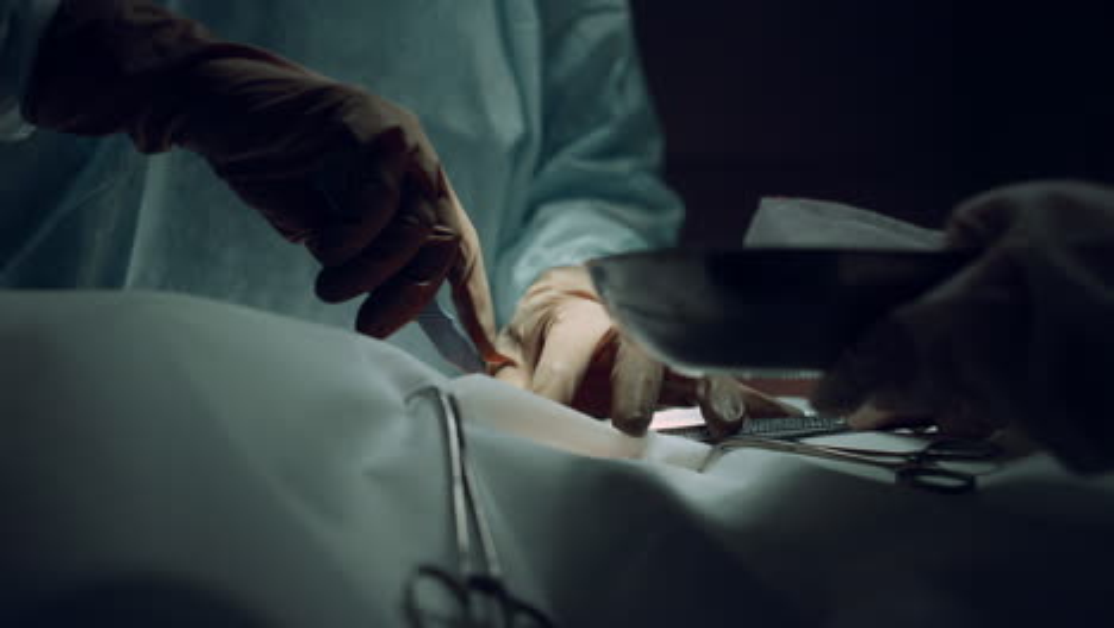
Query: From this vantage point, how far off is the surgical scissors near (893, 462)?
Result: approximately 49.9 cm
